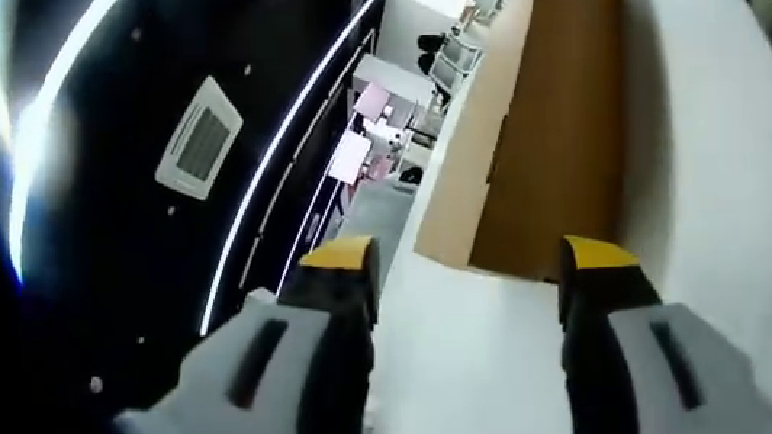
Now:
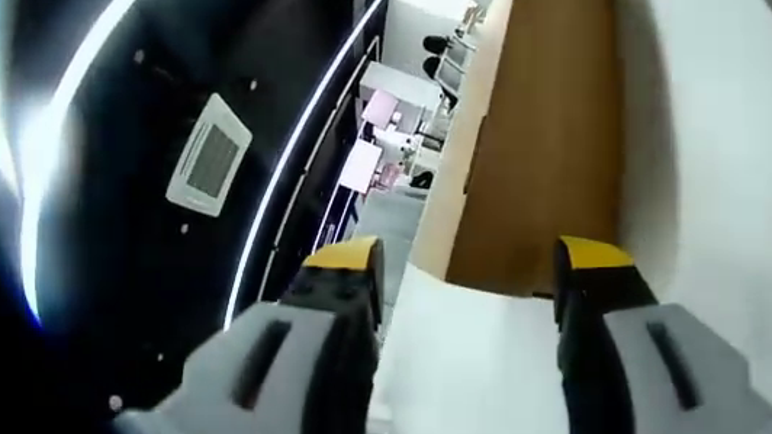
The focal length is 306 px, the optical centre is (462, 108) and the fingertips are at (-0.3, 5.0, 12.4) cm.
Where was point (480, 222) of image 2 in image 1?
[499, 206]
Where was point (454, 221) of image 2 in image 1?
[474, 205]
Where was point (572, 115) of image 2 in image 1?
[580, 117]
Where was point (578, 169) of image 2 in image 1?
[584, 167]
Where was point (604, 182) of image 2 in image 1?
[606, 181]
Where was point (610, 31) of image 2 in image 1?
[616, 42]
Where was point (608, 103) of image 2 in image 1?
[612, 109]
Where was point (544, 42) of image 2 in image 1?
[558, 49]
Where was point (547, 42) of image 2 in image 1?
[560, 49]
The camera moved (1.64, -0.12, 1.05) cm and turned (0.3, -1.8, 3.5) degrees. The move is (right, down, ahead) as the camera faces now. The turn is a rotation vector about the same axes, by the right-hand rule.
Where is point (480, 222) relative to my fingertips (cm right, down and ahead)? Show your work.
In image 1: (499, 206)
Lens distortion: small
Without the rotation = (499, 206) rotated by (-0.3, 1.8, -3.5) degrees = (515, 205)
Shift in x = 515 - 480 = 35 px
Pixels from centre = 515 - 462 = 53 px
Depth = (focal length * move right - pixels from centre * move ahead) / shift = (306 * 1.64 - 53 * 1.05) / 35 = (501.84 - 55.65) / 35 = 446.19 / 35 = 12.7 cm
Right of the camera: about 0.8 cm
Down from the camera: about 5.0 cm
Offset = (right, down, depth) - fingertips = (0.8, 5.0, 12.7) - (-0.3, 5.0, 12.4) = (1.1, 0.0, 0.3) cm
If I closed now, would that point be between the fingertips? yes
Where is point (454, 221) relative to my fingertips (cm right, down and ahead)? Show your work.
In image 1: (474, 205)
Lens distortion: small
Without the rotation = (474, 205) rotated by (-0.3, 1.8, -3.5) degrees = (490, 206)
Shift in x = 490 - 454 = 36 px
Pixels from centre = 490 - 462 = 28 px
Depth = (focal length * move right - pixels from centre * move ahead) / shift = (306 * 1.64 - 28 * 1.05) / 36 = (501.84 - 29.4) / 36 = 472.44 / 36 = 13.1 cm
Right of the camera: about -0.3 cm
Down from the camera: about 5.1 cm
Offset = (right, down, depth) - fingertips = (-0.3, 5.1, 13.1) - (-0.3, 5.0, 12.4) = (0.0, 0.1, 0.7) cm
If I closed now, would that point be between the fingertips? maybe
